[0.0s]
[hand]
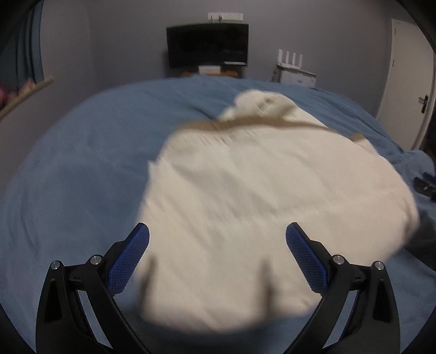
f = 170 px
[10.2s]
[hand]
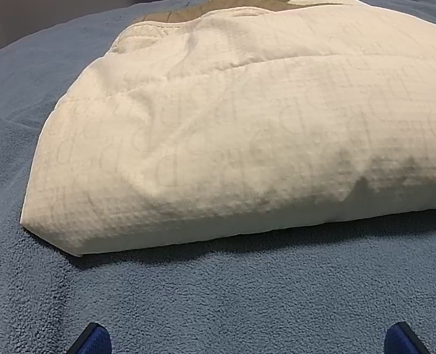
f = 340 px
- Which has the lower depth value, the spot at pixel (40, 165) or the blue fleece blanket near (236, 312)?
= blue fleece blanket near (236, 312)
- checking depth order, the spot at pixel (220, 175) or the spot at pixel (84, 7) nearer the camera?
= spot at pixel (220, 175)
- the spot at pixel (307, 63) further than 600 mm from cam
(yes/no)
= no
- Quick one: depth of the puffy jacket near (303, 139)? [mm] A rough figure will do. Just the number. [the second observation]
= 205
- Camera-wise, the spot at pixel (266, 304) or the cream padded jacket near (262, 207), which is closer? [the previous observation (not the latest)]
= spot at pixel (266, 304)
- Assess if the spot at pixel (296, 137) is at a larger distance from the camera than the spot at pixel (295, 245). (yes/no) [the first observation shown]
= yes
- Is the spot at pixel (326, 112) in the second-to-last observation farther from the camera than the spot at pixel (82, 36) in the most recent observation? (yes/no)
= no
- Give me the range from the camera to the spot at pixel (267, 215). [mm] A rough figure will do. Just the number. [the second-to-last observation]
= 176
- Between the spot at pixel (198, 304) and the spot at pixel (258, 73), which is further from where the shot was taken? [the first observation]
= spot at pixel (258, 73)
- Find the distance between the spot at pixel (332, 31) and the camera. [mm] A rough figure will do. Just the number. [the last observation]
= 277
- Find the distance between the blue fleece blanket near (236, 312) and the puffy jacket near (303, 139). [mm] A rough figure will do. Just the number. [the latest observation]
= 112
